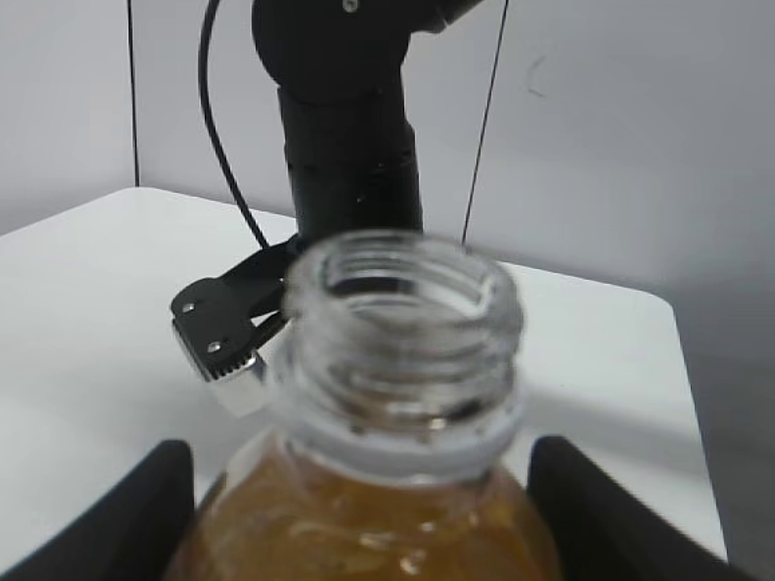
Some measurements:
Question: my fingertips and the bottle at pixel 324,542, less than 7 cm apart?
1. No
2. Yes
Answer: 2

